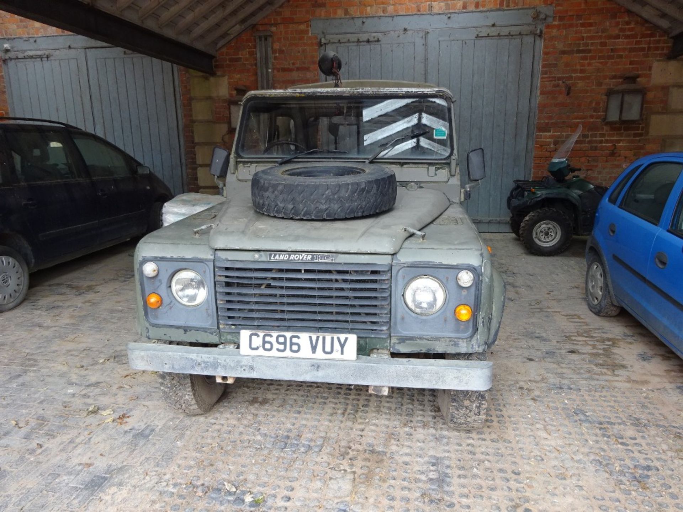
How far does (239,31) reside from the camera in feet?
27.9

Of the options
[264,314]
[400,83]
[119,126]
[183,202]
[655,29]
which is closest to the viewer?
[264,314]

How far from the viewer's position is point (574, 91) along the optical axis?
788 centimetres

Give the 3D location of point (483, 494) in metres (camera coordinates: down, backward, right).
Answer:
(1.20, -2.49, 0.72)

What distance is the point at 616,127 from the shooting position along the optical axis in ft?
26.0

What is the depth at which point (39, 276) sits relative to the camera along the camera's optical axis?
6.43 m

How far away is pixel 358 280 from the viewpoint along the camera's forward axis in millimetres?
2404

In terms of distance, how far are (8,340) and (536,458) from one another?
14.6 feet

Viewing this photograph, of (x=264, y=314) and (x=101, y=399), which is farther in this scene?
(x=101, y=399)

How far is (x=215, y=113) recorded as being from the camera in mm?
8953

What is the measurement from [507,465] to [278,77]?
7.63 m

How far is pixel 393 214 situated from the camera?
114 inches

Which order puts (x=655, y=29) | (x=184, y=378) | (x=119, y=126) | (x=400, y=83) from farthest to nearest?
1. (x=119, y=126)
2. (x=655, y=29)
3. (x=400, y=83)
4. (x=184, y=378)

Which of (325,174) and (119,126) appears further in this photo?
(119,126)

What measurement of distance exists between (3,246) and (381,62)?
20.3ft

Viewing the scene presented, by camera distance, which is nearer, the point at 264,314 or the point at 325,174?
the point at 264,314

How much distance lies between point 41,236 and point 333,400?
13.4 ft

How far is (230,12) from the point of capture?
25.5 ft

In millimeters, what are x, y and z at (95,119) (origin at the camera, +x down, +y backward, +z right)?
(-2667, -9664, -4804)

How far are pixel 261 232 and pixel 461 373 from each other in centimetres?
122

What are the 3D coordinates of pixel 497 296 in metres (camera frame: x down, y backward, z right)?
(0.21, -2.56, 0.81)

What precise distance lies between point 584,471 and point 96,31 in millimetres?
6166

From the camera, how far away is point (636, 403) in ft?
10.9
